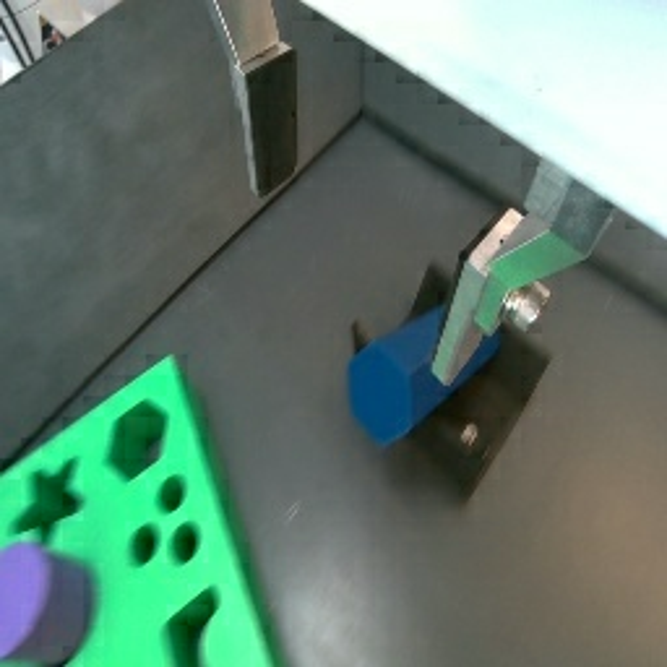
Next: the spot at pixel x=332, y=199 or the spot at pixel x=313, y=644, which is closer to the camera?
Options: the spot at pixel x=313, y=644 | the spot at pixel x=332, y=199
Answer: the spot at pixel x=313, y=644
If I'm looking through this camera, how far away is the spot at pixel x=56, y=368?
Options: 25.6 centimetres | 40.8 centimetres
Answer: 40.8 centimetres
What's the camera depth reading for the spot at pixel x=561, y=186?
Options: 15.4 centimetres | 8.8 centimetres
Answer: 8.8 centimetres
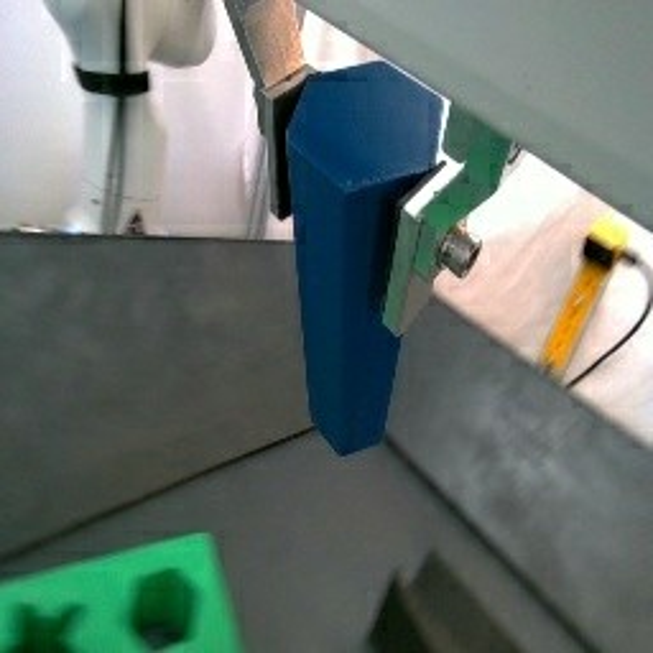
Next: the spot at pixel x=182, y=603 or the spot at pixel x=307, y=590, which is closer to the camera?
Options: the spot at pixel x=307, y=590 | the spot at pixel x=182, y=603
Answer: the spot at pixel x=182, y=603
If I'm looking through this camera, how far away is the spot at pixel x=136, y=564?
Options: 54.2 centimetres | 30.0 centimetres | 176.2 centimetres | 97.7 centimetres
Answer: 30.0 centimetres
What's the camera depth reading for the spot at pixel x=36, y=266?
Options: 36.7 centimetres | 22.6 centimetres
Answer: 36.7 centimetres
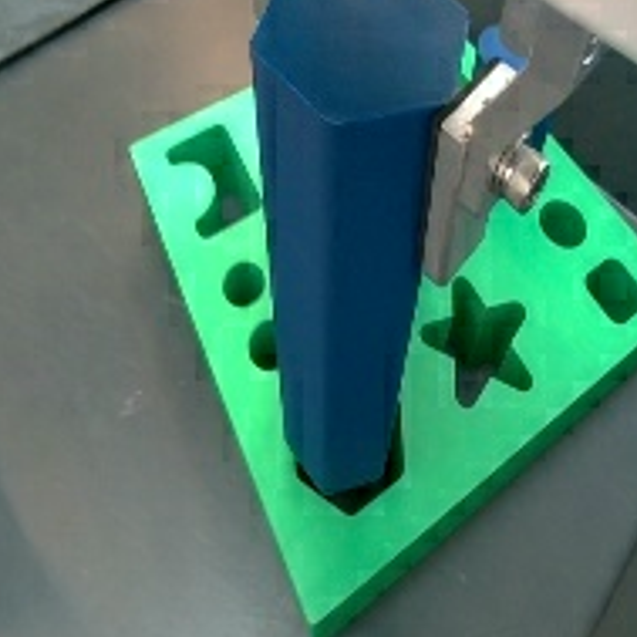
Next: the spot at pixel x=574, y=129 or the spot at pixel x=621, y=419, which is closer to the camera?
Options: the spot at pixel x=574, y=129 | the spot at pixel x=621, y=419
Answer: the spot at pixel x=621, y=419
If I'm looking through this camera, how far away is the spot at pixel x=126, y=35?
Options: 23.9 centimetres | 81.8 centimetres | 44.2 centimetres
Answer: 44.2 centimetres
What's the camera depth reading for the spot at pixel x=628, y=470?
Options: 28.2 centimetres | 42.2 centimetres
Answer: 28.2 centimetres
